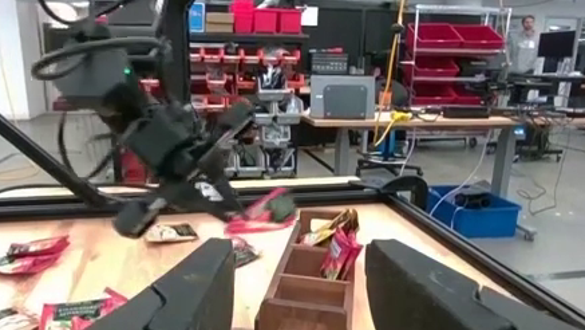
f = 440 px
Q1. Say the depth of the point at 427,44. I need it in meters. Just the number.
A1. 4.409

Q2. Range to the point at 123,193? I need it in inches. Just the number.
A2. 28.9

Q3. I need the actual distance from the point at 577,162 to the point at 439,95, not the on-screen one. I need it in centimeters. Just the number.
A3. 196.4

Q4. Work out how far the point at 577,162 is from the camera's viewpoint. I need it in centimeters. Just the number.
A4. 500.9

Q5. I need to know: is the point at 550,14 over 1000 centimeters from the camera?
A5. nope

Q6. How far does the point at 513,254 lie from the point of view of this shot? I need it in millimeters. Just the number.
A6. 2787

